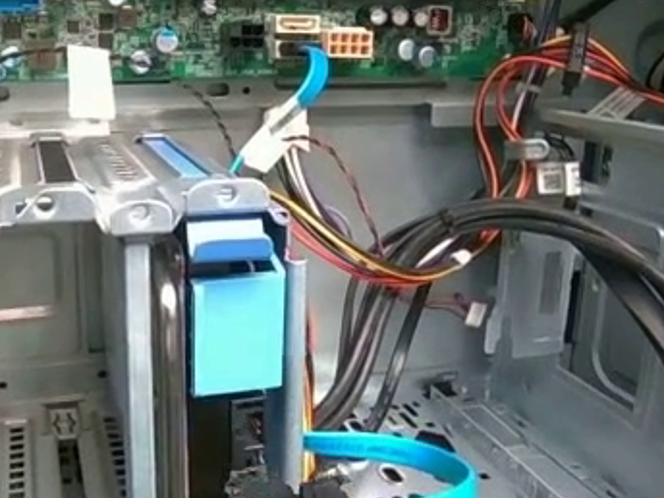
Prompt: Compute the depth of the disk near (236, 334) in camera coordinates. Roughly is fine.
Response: approximately 17 cm

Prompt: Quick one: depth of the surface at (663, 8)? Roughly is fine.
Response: approximately 37 cm

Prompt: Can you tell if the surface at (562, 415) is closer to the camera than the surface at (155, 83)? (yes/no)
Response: no

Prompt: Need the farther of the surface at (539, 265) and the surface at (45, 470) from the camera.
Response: the surface at (539, 265)

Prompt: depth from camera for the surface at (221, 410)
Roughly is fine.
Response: approximately 18 cm

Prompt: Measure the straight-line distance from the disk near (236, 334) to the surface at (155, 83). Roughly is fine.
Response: approximately 15 cm

